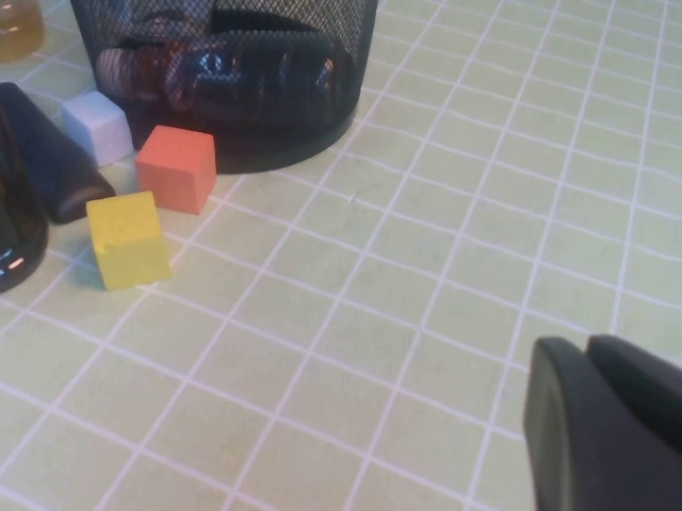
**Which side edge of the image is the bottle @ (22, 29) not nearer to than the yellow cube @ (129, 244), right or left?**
right

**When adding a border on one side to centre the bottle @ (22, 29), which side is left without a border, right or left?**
right

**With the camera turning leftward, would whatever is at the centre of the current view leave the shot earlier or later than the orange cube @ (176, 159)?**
earlier

